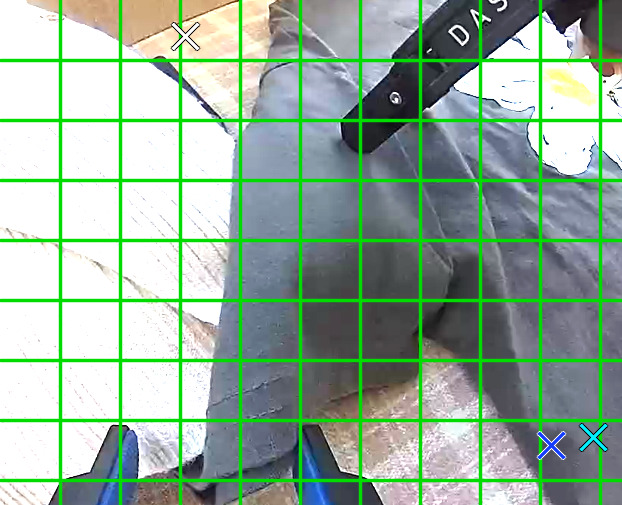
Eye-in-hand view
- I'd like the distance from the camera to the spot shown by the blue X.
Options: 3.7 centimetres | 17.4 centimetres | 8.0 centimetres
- 17.4 centimetres
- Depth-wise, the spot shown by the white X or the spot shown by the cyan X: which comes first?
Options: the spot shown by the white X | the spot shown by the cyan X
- the spot shown by the cyan X
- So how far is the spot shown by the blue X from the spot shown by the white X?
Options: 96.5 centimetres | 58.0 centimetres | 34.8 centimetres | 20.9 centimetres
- 34.8 centimetres
